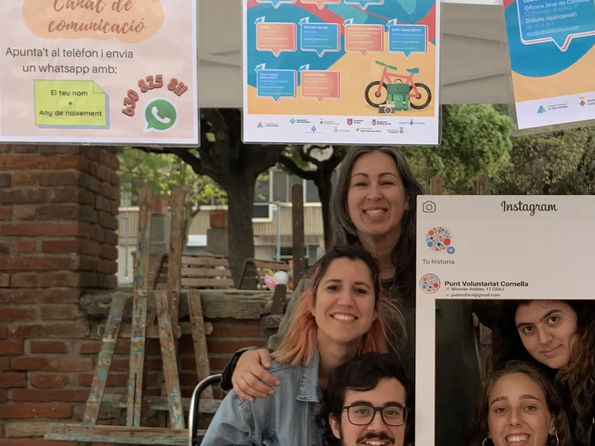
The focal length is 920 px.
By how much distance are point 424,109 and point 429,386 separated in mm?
644

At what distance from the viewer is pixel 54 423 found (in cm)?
499

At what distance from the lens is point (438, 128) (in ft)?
6.67

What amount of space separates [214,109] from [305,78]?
19.8 feet

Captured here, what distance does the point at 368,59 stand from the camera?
212cm

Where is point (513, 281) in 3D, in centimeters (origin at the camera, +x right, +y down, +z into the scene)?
(52, 14, 218)

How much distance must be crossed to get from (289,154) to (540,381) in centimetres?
907

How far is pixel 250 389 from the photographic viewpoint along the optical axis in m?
2.36

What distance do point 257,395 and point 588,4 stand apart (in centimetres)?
123

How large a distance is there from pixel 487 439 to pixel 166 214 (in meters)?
7.81

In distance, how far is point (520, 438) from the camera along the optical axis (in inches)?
82.2

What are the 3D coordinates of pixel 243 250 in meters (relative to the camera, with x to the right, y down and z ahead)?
(-0.58, 0.32, 10.51)

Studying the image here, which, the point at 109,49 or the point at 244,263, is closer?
the point at 109,49

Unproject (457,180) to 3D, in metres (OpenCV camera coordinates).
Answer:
(2.28, -0.61, 13.04)

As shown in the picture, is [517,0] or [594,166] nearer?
[517,0]

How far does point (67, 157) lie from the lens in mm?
5082

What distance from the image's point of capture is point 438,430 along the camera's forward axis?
2153 millimetres

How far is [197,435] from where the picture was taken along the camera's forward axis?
4.13 m

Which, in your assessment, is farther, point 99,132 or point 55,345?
point 55,345

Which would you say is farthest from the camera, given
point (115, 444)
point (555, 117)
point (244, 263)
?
point (244, 263)

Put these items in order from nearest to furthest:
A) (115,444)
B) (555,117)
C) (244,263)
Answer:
(555,117)
(115,444)
(244,263)

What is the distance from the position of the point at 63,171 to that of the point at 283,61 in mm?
3156

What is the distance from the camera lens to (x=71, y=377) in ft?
16.6
